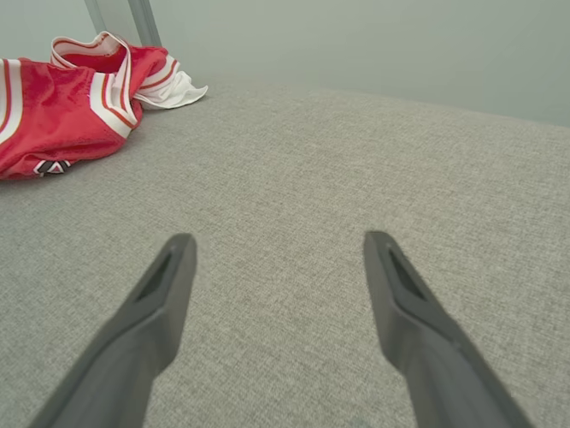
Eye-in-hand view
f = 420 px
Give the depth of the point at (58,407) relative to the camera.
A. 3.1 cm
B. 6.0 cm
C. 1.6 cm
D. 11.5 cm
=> B
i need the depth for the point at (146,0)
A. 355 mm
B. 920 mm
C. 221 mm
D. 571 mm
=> B
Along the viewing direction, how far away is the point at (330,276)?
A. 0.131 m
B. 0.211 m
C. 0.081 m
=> B
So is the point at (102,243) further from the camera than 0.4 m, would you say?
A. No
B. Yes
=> A
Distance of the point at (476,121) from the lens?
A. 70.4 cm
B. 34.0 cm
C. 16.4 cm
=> B
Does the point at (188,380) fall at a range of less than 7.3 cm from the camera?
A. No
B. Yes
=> A
